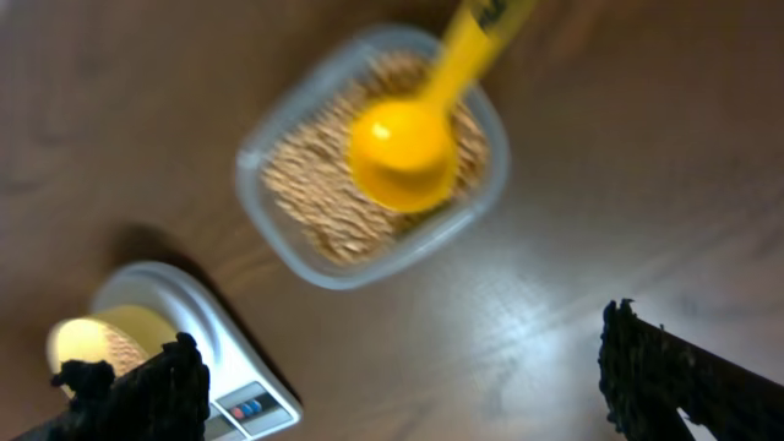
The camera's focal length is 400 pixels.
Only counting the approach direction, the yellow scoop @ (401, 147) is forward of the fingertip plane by 6.1 inches.
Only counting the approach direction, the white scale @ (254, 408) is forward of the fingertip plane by 8.3 inches.
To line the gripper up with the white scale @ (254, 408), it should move 5.4 inches to the left and 10.6 inches down.
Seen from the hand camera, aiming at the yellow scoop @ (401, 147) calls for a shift up.
